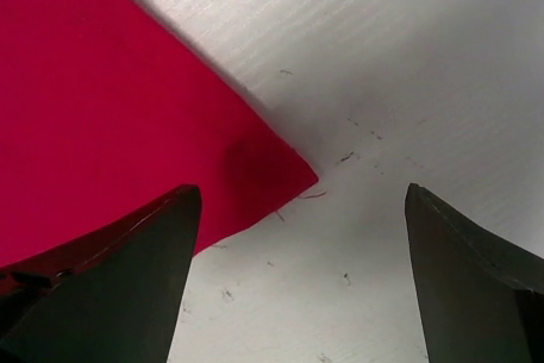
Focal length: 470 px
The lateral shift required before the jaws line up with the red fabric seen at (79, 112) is 8 centimetres to the left.
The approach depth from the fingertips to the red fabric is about 3 centimetres.
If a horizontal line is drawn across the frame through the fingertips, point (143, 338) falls below it.
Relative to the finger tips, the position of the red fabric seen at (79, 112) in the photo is higher.
